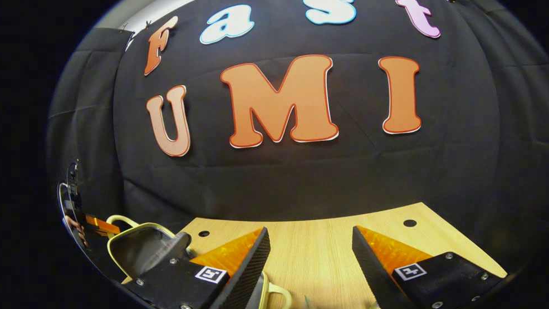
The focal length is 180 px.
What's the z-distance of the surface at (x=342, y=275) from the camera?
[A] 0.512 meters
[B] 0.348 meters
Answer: B
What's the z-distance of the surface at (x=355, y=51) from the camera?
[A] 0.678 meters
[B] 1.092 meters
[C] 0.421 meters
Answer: C
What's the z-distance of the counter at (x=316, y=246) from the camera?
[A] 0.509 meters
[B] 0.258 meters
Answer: A
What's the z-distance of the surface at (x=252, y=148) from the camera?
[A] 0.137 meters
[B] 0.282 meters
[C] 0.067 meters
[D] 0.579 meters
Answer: D
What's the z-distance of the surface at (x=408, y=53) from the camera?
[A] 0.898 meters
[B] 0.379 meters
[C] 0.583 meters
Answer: B
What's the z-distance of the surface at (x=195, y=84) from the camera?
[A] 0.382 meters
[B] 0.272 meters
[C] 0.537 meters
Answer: C
